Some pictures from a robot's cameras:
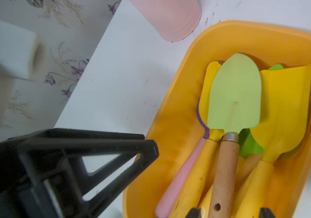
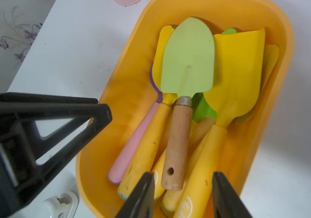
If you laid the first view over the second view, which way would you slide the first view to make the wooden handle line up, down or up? up
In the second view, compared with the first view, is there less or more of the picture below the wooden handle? more
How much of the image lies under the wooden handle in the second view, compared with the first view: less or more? more
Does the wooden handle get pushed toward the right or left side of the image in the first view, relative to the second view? right
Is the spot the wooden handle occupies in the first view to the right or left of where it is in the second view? right
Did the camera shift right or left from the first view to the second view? right
